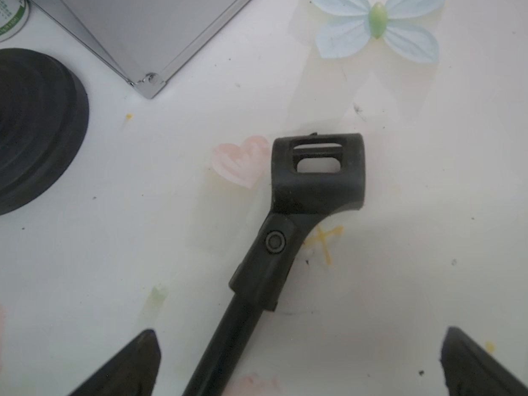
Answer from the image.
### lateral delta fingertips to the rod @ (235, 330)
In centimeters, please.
Should be 3.0 centimeters left.

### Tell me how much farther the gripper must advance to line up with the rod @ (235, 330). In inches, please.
1.0 inches in the pointing direction.

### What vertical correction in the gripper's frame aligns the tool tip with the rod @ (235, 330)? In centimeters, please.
It's 2.7 centimeters down.

